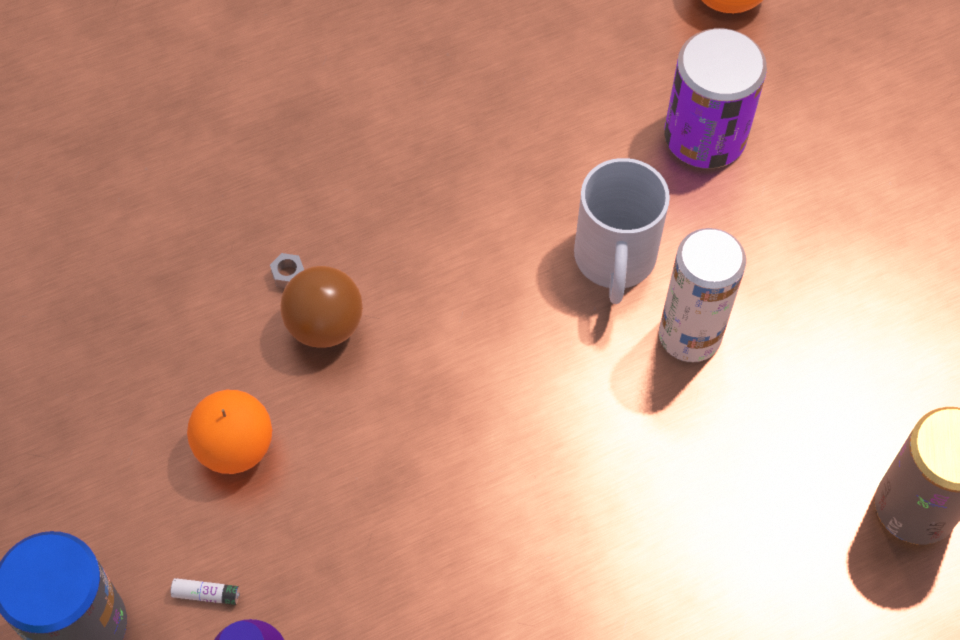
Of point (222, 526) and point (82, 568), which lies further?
point (222, 526)

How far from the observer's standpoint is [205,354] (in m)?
1.310

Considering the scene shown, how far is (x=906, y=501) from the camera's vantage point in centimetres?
118.7

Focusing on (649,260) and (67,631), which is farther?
(649,260)

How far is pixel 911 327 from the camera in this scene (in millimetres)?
1328

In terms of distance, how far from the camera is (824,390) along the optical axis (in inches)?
51.19

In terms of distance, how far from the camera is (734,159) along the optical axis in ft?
4.580

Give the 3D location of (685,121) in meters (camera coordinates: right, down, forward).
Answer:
(0.175, -0.169, 1.350)

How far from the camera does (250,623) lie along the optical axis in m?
1.077

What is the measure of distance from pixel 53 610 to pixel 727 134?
0.669m

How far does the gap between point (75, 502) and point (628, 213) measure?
51.6 centimetres

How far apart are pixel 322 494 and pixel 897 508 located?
1.456ft

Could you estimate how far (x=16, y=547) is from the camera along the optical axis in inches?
43.95

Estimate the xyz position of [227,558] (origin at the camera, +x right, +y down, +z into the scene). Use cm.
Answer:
(-19.5, 18.4, 122.9)

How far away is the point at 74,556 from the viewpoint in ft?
3.654

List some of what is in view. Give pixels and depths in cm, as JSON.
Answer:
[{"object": "mug", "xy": [622, 207], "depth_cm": 135.6}, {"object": "can", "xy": [59, 591], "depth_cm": 110.2}]

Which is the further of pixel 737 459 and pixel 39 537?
pixel 737 459

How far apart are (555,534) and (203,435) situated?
283 millimetres
